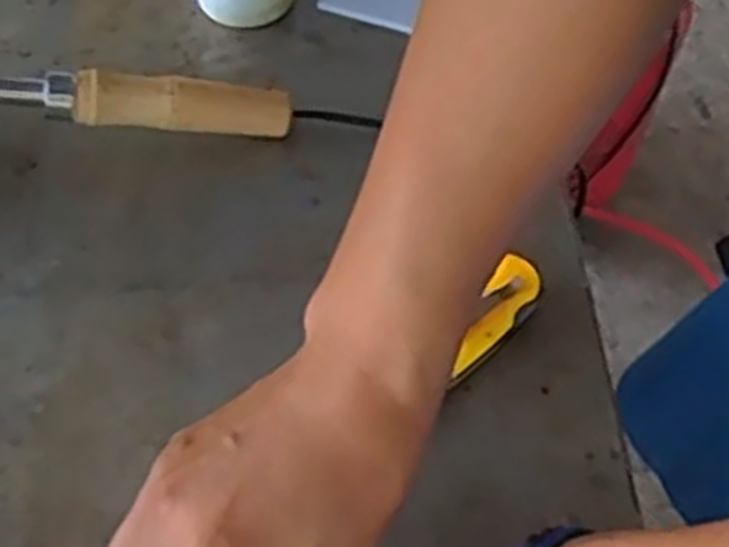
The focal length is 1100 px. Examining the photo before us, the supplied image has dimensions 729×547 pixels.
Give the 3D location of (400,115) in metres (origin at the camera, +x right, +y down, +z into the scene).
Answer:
(0.013, -0.057, 0.398)

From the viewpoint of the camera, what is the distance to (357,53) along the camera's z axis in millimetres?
677

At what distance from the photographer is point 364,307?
38.4 cm

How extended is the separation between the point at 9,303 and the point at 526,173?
300mm

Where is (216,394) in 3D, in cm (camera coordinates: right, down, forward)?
(-7.3, 5.9, 53.8)

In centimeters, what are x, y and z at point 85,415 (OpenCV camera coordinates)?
(-13.5, 6.9, 52.8)

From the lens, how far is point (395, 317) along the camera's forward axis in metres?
0.38

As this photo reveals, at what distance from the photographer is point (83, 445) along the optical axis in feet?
1.71

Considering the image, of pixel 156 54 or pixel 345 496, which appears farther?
pixel 156 54

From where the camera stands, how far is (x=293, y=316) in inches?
22.20

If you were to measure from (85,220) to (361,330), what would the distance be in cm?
26.6

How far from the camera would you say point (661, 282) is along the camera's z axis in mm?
1572

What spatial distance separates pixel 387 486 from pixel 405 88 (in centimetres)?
14.1

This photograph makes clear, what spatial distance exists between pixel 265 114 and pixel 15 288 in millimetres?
169

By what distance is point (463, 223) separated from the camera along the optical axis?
38.7 cm

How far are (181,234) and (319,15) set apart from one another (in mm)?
195

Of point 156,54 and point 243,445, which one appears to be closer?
point 243,445

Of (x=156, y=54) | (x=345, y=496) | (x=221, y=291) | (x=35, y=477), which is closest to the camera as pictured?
(x=345, y=496)

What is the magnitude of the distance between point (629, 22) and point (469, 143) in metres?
0.07

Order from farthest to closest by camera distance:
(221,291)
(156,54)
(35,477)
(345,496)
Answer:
(156,54) > (221,291) > (35,477) > (345,496)

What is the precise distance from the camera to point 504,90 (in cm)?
38.5

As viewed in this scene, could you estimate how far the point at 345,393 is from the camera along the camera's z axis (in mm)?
381

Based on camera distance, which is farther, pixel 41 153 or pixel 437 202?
pixel 41 153
